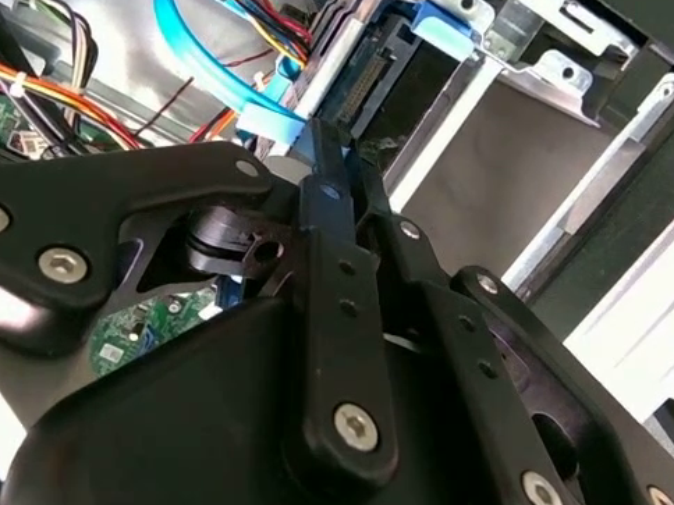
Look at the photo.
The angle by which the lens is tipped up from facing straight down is 30 degrees.
